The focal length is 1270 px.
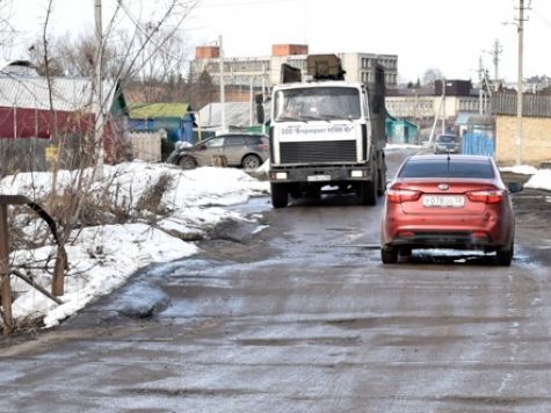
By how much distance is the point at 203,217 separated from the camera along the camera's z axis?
26286mm

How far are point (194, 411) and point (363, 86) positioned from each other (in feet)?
75.8

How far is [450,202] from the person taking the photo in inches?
685

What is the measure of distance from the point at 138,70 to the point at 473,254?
583 centimetres

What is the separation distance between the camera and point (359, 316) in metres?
13.0

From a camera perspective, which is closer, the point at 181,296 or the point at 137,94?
the point at 181,296

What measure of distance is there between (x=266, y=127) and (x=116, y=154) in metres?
11.1

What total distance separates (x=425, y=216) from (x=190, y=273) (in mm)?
3309

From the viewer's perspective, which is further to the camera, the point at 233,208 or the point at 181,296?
the point at 233,208

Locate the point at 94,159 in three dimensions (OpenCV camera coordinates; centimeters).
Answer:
(-239, -62, 1700)

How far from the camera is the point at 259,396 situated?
8.46 m

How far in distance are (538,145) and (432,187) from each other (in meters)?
58.0

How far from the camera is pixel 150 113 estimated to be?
7859 cm

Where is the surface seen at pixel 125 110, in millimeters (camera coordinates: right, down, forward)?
(-2394, -1529, 20622)

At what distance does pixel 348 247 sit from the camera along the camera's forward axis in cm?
2094

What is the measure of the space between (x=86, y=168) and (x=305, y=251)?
16.2ft

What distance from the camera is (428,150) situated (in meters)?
74.0

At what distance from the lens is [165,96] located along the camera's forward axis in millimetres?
27658

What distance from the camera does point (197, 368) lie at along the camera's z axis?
9.80m

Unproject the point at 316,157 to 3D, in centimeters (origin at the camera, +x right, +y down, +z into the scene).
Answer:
(96, -116, 2990)

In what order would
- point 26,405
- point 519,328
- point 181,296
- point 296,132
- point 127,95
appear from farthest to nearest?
point 296,132 > point 127,95 > point 181,296 > point 519,328 > point 26,405

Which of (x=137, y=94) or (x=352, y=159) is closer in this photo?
(x=137, y=94)

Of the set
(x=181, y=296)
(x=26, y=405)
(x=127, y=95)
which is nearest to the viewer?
(x=26, y=405)
